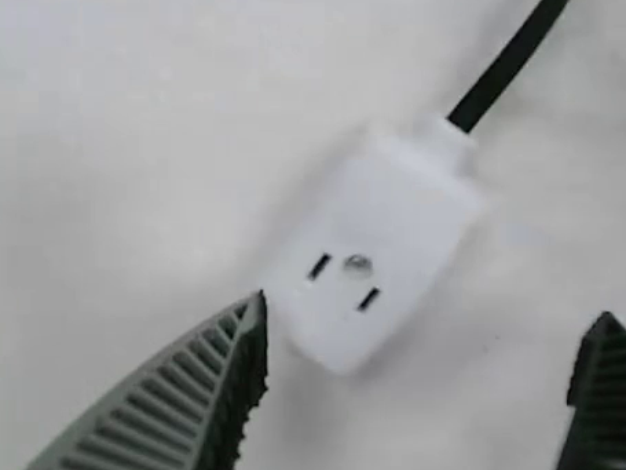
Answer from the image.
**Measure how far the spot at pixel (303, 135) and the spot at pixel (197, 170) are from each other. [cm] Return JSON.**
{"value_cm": 2.6}

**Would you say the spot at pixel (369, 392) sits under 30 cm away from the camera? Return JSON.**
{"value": true}

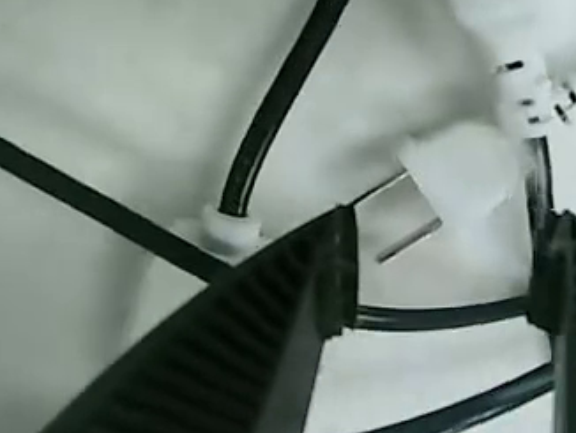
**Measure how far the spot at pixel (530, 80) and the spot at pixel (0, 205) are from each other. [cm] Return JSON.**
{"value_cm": 11.1}

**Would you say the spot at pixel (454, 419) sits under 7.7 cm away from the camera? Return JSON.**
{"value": false}

